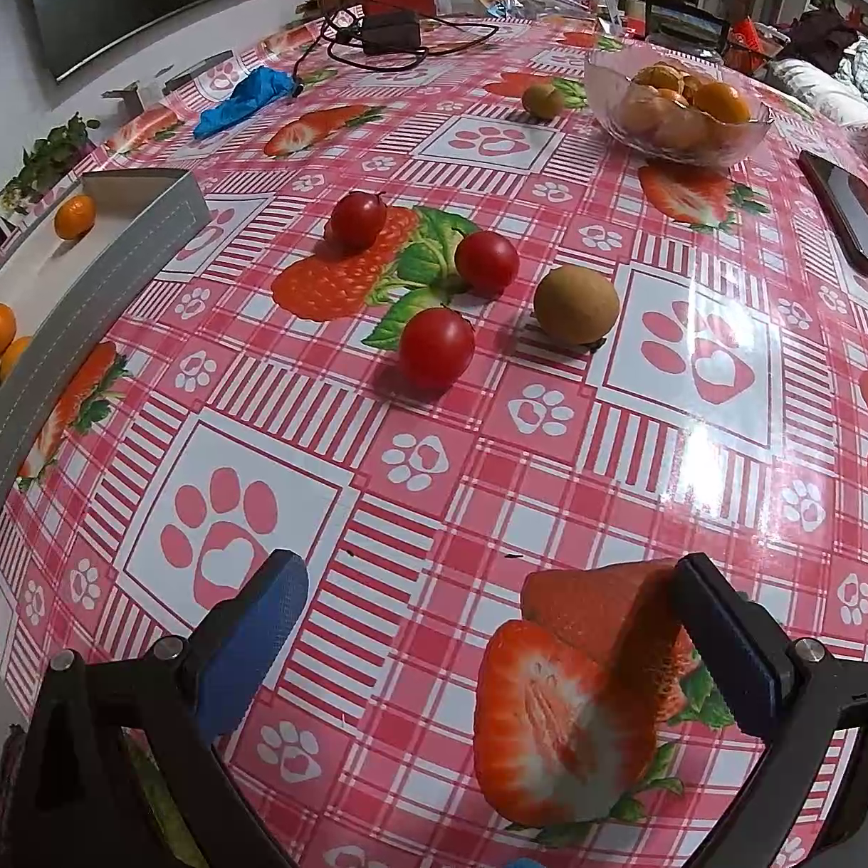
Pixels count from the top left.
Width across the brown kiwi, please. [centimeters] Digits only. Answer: 2.7
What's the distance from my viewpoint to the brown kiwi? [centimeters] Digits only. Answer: 12.7
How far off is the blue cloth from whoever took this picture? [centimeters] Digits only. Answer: 26.4
